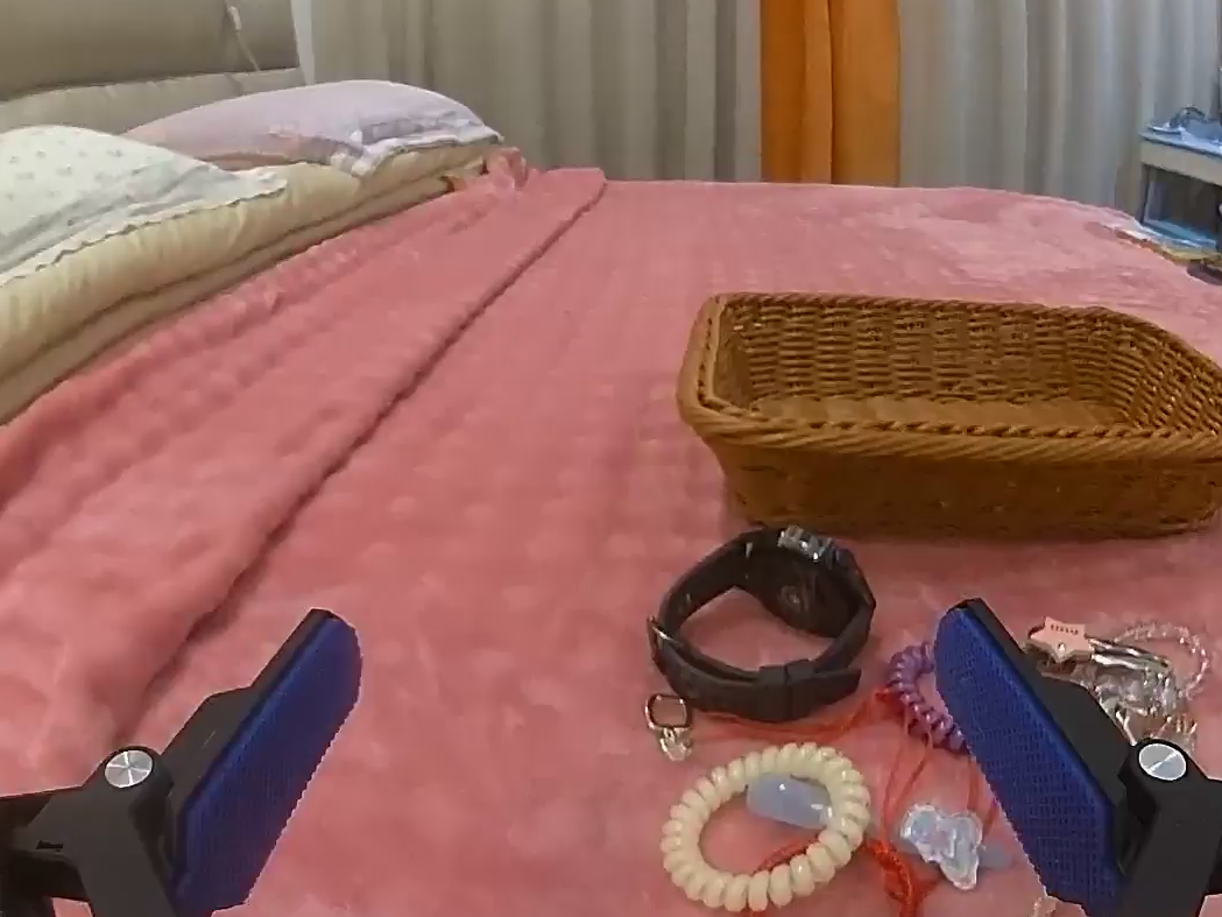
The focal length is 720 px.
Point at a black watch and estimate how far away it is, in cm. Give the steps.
Location: (809, 580)
Endpoints: (666, 680), (864, 581)
Size in the image = sqrt((864 - 666)^2 + (680 - 581)^2) = 221 px
True size ≈ 7.0 cm
Depth = focal length * true size / size in the image = 720 * 7.0 / 221 = 22.8 cm
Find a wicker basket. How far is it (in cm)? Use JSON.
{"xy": [789, 423], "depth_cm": 25.1}
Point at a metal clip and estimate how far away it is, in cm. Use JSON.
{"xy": [672, 728], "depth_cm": 20.2}
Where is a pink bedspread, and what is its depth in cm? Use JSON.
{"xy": [426, 434], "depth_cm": 38.6}
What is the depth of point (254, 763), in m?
0.071
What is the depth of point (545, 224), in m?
0.924
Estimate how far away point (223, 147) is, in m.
0.767
